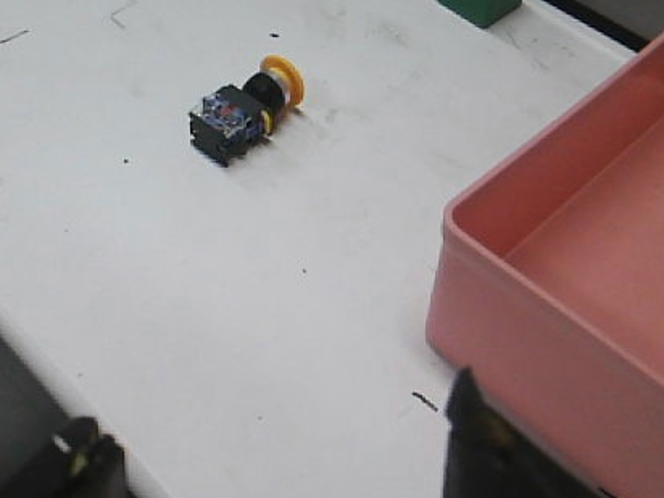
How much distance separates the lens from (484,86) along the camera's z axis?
1.896ft

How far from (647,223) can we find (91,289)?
0.34 m

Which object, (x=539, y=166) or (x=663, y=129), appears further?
(x=663, y=129)

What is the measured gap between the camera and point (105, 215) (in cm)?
46.9

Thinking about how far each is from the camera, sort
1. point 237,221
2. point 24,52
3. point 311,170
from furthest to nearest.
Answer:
point 24,52
point 311,170
point 237,221

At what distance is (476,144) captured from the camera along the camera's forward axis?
0.54 m

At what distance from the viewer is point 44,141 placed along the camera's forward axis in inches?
19.68

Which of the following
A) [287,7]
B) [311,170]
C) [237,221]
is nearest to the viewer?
[237,221]

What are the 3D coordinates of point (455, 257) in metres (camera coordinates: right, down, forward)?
(0.056, 0.004, 0.371)

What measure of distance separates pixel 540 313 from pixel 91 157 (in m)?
0.30

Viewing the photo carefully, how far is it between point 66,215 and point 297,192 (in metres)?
0.14

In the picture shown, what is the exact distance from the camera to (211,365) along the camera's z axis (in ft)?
1.37

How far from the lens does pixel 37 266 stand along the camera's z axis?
1.444ft

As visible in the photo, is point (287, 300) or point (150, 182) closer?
point (287, 300)

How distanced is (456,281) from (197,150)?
21.2 cm

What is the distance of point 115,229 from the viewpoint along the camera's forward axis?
1.523 ft

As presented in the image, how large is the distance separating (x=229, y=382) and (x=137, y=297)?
0.07 meters

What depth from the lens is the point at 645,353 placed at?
0.45 meters

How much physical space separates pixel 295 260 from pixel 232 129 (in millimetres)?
92

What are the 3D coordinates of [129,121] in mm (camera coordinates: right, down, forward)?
(-135, -85, 520)

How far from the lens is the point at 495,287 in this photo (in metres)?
0.36

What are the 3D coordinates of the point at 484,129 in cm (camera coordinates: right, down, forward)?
(10.3, -8.1, 55.1)

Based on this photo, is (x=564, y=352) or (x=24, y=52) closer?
(x=564, y=352)
